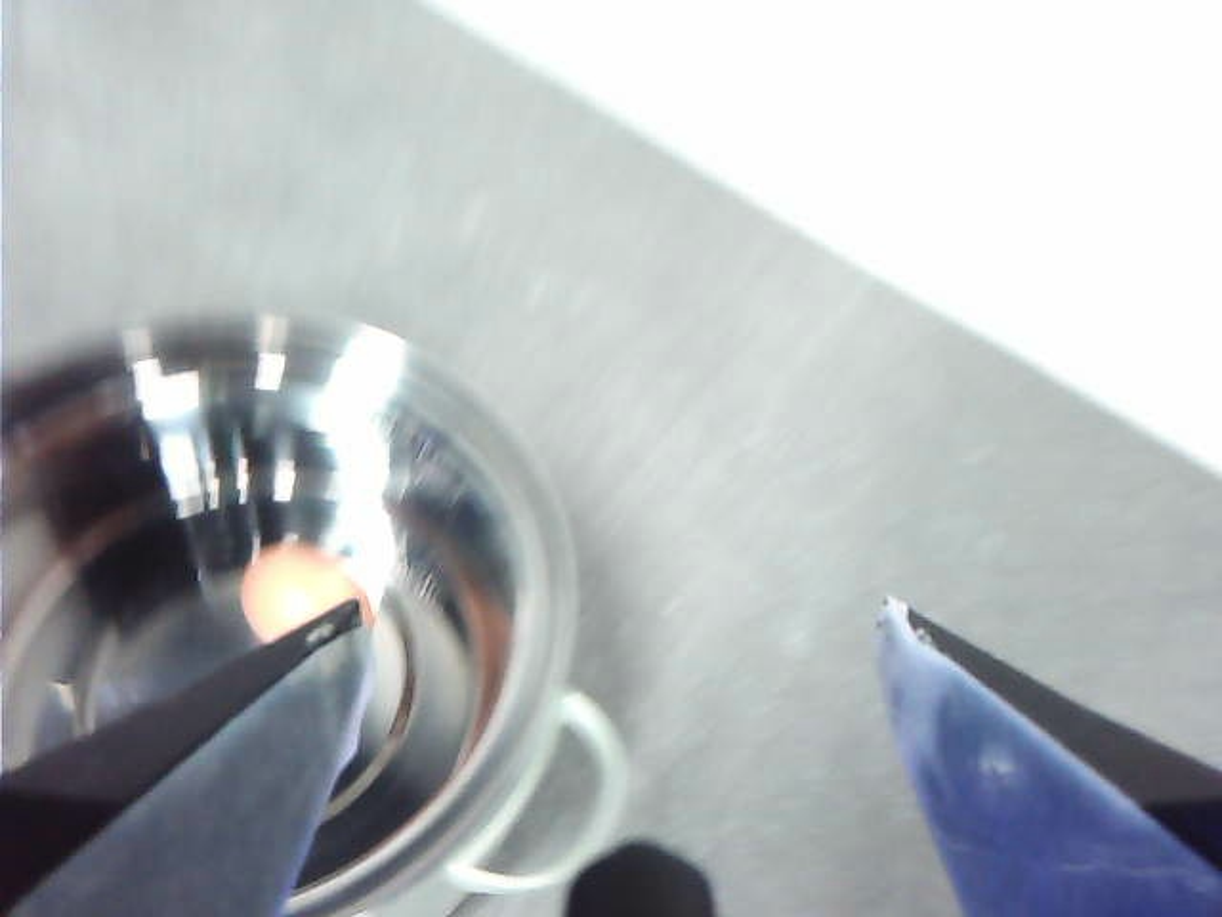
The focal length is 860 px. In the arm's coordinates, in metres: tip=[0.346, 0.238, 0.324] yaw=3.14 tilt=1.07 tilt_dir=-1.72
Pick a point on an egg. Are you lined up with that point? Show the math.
Egg: at (287, 589)
Spot straight below the gripper: (462, 896)
Gap right in the picture ≈ -0.086 m
Gap up in the picture ≈ 0.130 m
Picture right, in the arm's axes = (cos(yaw), sin(yaw)) = (cos(3.14), sin(3.14)) = (-1.000, 0.002)
Picture up, in the arm's axes = (-sin(yaw), cos(yaw)) = (-0.002, -1.000)
Move = gap right × picture right + gap up × picture up = -0.086 × (-1.000, 0.002) + 0.130 × (-0.002, -1.000) = (0.086, -0.130) m
Goal = tip + move = (0.346, 0.238) + (0.086, -0.130) = (0.432, 0.108) m
Distance to move = √(0.086² + (-0.130)²) = 0.156 m
Lined up (within 0.02 m)? 0.156 ≥ 0.02, so no
